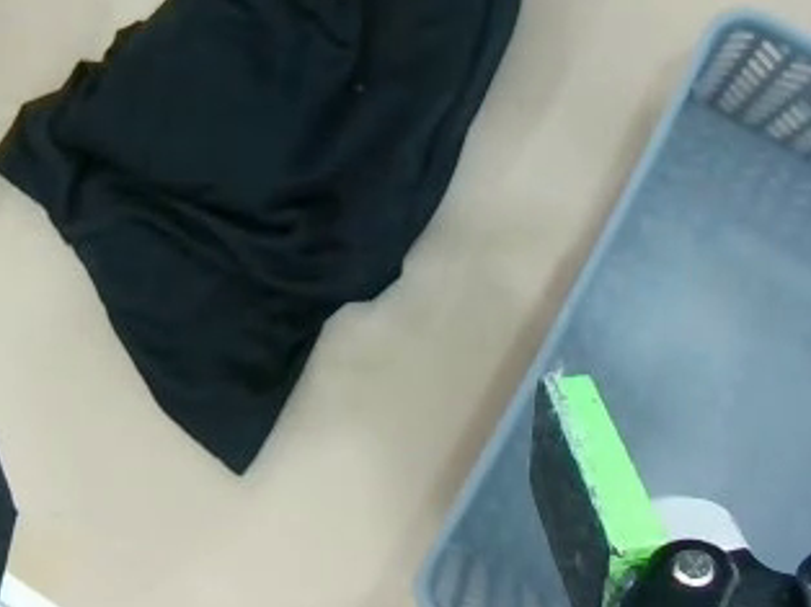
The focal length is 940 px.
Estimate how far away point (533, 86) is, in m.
0.518
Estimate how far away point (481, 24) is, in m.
0.491
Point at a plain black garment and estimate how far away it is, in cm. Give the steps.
Location: (244, 171)
Edges: (166, 3), (435, 203)
Apparent span = √((435 − 166)² + (203 − 3)²) = 335 px
Real span ≈ 18.9 cm
Distance from the camera = focal length × real span / apparent span = 940 × 18.9 / 335 = 53.0 cm
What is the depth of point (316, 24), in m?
0.521
